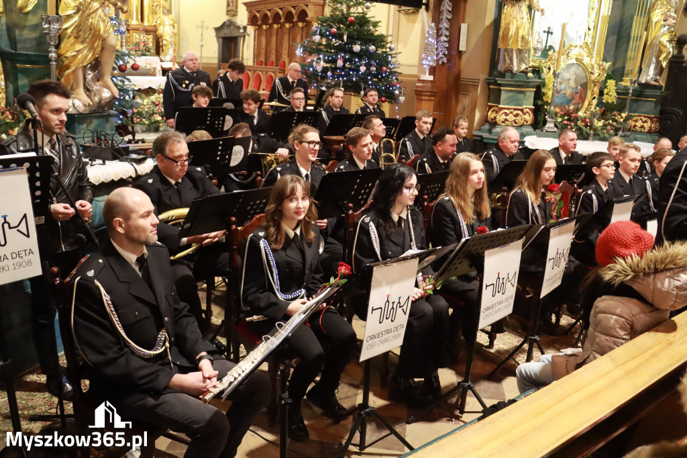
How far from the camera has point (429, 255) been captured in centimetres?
316

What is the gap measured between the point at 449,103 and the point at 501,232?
821cm

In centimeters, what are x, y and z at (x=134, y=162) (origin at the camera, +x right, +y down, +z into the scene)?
(-171, -55, 482)

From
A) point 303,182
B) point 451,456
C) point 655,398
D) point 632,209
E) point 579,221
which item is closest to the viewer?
point 451,456

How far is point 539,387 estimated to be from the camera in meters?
3.04

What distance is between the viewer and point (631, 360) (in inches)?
90.7

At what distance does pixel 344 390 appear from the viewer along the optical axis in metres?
3.92

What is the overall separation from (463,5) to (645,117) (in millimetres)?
3750

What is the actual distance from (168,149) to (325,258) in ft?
4.69

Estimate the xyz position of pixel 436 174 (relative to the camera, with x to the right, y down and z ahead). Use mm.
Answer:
(768, -446, 4863)

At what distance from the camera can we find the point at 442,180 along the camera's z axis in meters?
5.01

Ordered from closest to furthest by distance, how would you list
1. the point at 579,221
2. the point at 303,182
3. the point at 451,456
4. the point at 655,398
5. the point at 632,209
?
the point at 451,456 → the point at 655,398 → the point at 303,182 → the point at 579,221 → the point at 632,209

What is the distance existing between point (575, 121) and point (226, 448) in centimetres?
914

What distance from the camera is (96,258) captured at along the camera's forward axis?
257 cm

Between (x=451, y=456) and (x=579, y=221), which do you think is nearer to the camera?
(x=451, y=456)

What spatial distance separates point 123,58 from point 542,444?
24.3 feet

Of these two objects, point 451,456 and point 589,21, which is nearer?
point 451,456

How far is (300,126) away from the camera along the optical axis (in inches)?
195

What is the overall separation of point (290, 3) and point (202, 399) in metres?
13.9

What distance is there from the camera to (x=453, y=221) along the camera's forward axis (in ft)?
14.1

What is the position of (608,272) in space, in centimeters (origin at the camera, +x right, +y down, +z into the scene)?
(119, 20, 263)

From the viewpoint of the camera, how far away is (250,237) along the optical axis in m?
3.34

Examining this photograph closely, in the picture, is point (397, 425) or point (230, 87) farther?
point (230, 87)
